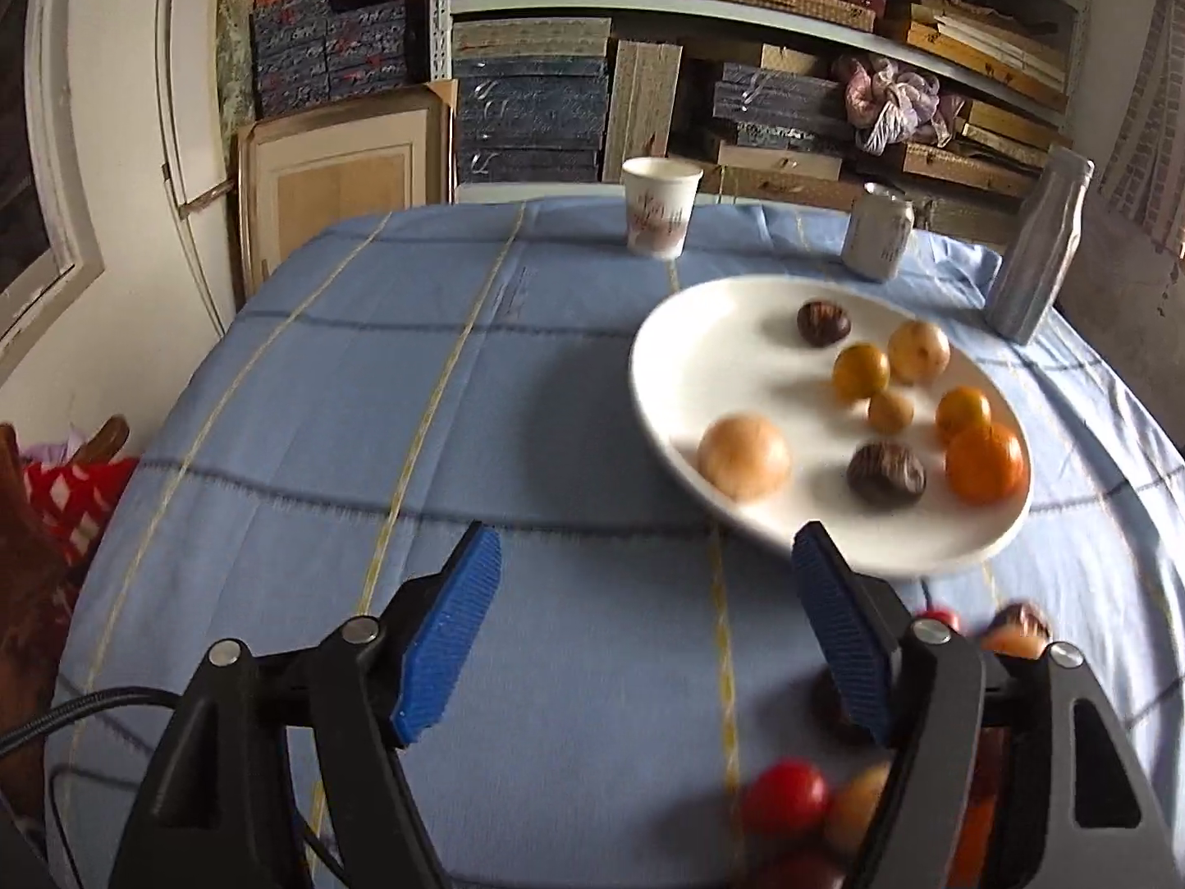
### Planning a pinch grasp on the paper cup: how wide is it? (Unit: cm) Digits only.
6.2

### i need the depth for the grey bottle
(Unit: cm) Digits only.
36.4

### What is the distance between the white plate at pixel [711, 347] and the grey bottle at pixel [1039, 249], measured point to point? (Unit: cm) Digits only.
36.1

